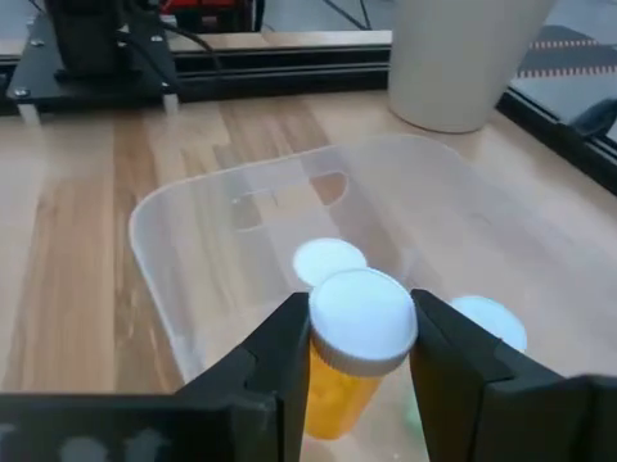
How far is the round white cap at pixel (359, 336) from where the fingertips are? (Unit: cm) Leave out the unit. 1.9
